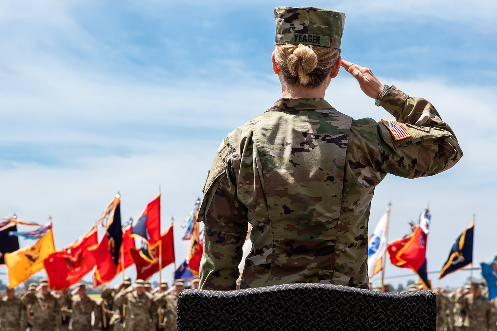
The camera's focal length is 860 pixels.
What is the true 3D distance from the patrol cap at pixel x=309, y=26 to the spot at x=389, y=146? Roughly 0.37 m
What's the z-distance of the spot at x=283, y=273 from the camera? Roughly 2.11 m
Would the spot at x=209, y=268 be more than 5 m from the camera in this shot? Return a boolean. False
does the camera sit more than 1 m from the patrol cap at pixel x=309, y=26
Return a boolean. True
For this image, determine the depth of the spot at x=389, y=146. Roughly 2.15 m
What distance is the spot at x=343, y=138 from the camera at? Roughly 2.13 m
